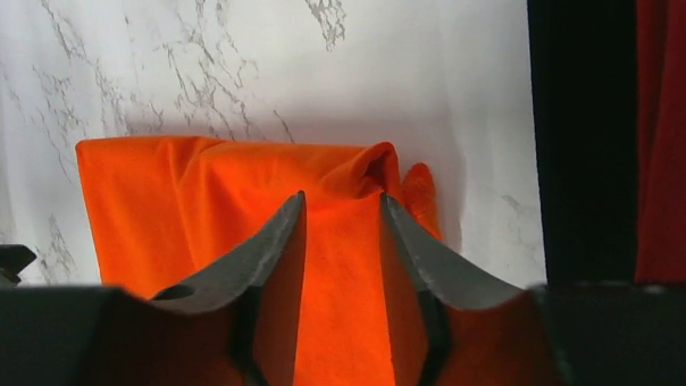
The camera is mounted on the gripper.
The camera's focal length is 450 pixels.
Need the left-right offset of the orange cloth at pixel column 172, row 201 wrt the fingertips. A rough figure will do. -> left: 9 cm
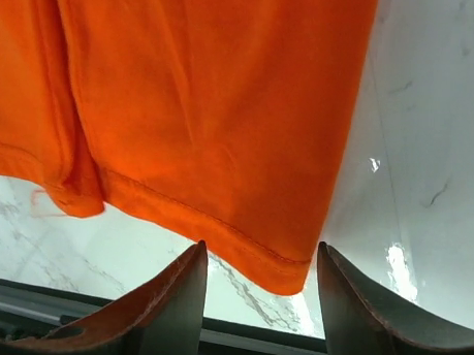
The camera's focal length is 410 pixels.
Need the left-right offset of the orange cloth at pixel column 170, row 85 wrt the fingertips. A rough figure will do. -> left: 3 cm
